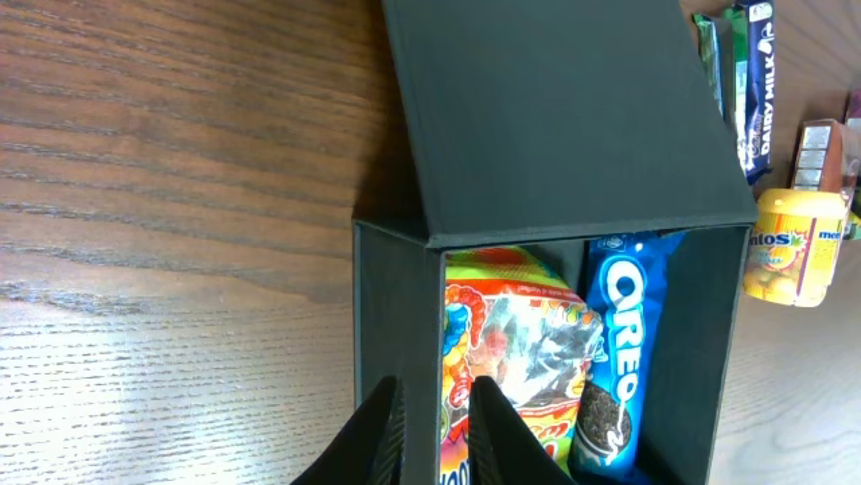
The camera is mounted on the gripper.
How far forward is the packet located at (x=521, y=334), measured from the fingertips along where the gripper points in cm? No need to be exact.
11 cm
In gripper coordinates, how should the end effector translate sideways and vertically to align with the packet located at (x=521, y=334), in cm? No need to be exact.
5 cm right, 7 cm down
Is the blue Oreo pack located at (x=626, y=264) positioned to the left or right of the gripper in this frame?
right
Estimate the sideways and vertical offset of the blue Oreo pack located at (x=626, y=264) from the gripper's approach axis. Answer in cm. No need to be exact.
12 cm right, 5 cm down
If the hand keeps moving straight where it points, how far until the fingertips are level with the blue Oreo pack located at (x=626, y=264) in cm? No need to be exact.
16 cm
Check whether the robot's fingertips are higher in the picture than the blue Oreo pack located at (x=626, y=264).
no
